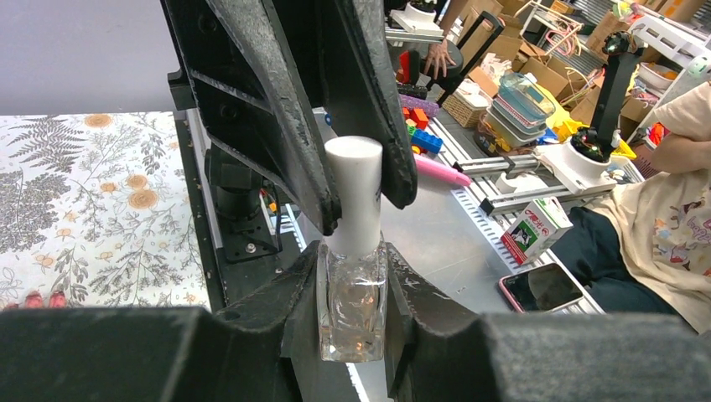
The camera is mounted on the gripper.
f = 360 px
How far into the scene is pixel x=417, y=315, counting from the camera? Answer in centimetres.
7.5 centimetres

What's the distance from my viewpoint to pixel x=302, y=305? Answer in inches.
3.3 inches

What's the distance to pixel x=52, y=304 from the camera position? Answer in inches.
15.7 inches

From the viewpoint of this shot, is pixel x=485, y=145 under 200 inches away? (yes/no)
yes

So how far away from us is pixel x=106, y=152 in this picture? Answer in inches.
23.4 inches

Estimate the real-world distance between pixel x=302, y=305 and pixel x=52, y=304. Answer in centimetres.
46.1 centimetres

